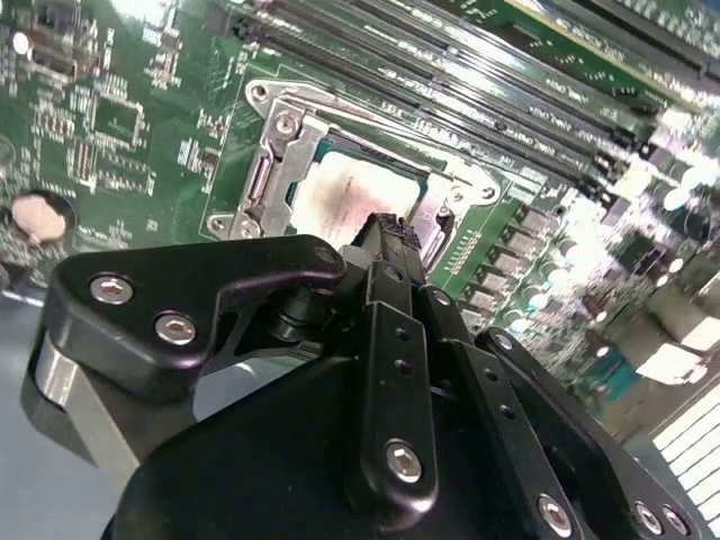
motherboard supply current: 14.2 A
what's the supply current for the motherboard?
The motherboard's supply current is 14.2 A.
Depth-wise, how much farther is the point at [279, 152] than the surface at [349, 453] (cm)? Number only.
9.9
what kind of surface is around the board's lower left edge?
It's a plain, smooth grey surface.
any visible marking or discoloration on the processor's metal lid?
Yes, there's a dark, brownish-grey smudge on the pale lid.
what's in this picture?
A black multi-fingered robot gripper reaches over a green computer motherboard, with its fingertips near the CPU socket.
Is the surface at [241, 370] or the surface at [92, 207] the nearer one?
surface at [92, 207]
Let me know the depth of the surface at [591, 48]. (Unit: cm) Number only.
12.1
